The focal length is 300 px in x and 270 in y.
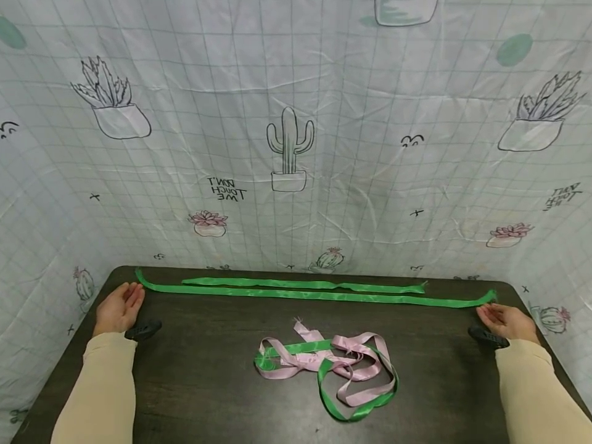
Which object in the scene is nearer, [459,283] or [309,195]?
[309,195]

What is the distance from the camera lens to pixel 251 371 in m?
0.560

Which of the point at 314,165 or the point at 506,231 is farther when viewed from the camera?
the point at 506,231

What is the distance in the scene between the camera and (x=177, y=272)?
0.719 metres

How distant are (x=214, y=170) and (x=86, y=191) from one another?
258 mm

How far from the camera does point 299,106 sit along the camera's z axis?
0.413 meters

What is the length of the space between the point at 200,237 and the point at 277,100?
1.192 feet

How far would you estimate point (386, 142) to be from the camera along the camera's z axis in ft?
1.418

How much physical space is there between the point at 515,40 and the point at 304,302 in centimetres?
58.9

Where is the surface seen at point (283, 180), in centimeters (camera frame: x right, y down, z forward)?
(-2.1, -7.8, 50.3)

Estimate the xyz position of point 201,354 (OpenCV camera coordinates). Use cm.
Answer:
(-18.7, 28.9, 58.2)

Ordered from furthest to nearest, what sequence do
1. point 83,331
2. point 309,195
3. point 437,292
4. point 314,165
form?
point 437,292 > point 83,331 > point 309,195 > point 314,165

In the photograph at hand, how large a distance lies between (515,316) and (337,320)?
0.334 m

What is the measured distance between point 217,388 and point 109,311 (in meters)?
0.261

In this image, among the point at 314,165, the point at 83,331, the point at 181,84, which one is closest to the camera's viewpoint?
the point at 181,84

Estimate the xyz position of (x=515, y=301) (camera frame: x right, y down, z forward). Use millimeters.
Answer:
(506, 204, 699)

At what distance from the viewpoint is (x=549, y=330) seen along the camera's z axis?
2.041ft

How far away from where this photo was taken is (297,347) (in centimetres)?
59.6

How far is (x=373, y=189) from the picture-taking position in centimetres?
50.6

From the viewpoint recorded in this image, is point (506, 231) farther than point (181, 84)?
Yes

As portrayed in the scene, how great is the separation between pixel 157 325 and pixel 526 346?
0.629 meters

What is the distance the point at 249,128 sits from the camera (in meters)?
0.426

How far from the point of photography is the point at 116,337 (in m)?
0.494
